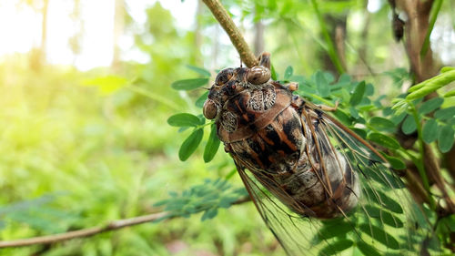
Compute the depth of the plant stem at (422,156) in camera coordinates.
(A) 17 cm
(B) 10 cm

(B)

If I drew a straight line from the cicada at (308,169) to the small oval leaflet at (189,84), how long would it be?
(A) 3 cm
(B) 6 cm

(A)

